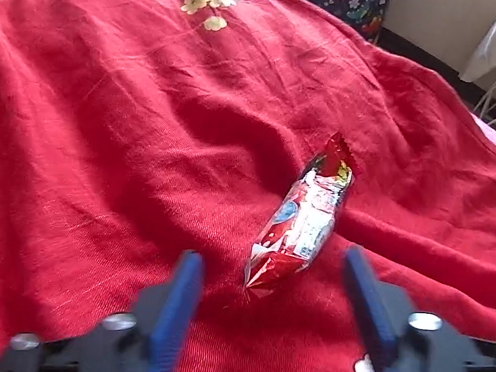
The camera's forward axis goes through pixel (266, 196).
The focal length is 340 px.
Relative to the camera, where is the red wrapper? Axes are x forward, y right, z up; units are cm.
(12.3, 0.9, -2.3)

